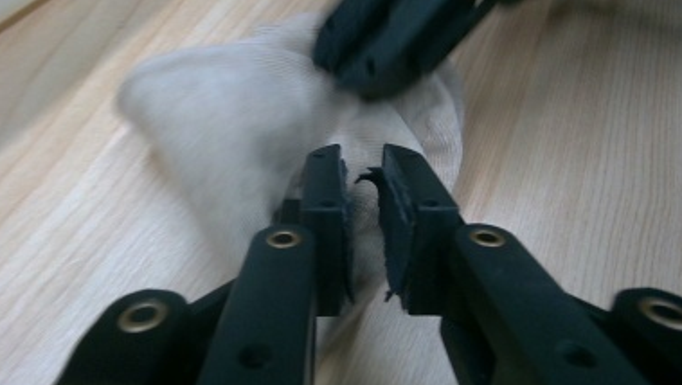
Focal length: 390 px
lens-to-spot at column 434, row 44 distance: 10 centimeters
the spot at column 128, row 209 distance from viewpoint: 12 centimeters
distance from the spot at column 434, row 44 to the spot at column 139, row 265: 10 centimeters
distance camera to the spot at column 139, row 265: 11 centimeters
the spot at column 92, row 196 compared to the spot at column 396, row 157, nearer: The spot at column 396, row 157
